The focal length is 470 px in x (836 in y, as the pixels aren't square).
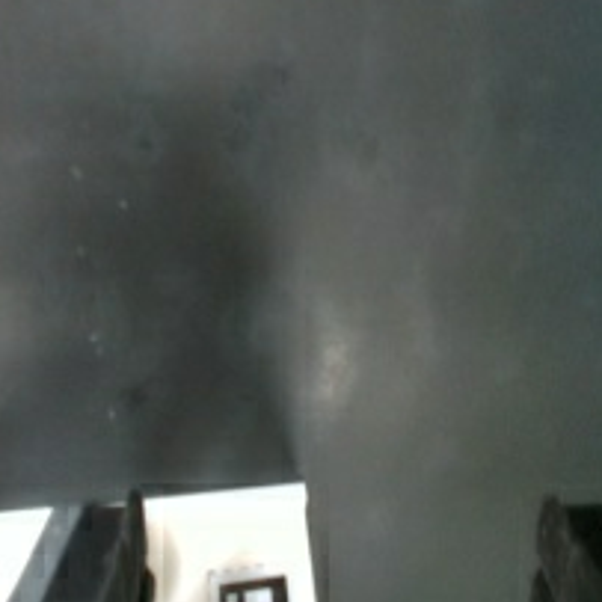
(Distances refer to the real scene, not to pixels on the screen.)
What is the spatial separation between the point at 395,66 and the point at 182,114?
56 mm

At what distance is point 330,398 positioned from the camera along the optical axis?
0.151 m

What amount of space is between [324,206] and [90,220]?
62mm

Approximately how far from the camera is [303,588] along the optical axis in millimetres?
141

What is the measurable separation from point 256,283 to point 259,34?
3.9 cm

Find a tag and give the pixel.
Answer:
(253,600)

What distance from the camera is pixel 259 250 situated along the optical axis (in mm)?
132

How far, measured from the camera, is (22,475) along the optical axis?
14.0 centimetres

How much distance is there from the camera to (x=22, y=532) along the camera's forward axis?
0.144 meters

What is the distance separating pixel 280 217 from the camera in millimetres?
130

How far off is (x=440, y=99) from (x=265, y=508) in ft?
0.294

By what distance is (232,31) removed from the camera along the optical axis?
11.4 cm

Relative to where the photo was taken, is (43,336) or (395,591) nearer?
(43,336)

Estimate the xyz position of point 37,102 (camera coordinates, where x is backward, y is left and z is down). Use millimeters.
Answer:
(-111, 62, -26)

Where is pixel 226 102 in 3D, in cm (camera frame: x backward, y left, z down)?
(-11.8, 1.9, -2.8)

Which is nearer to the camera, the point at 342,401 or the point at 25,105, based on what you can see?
the point at 25,105

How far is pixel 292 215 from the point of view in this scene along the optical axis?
0.130 m

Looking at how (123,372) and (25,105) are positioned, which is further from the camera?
(123,372)
